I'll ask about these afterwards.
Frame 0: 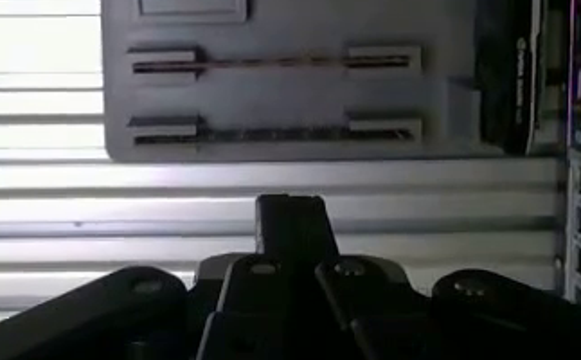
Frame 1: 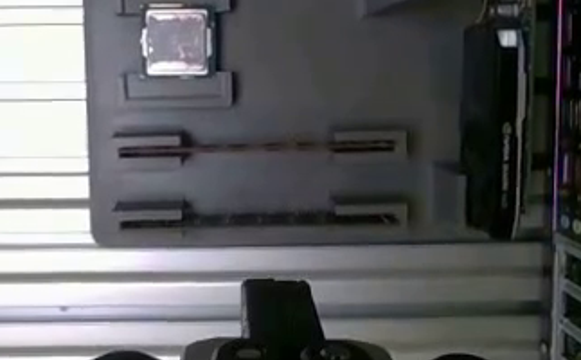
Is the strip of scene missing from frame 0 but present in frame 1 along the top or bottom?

top

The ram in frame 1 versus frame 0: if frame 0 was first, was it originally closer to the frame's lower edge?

no

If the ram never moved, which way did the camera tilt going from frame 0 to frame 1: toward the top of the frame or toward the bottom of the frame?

toward the top of the frame

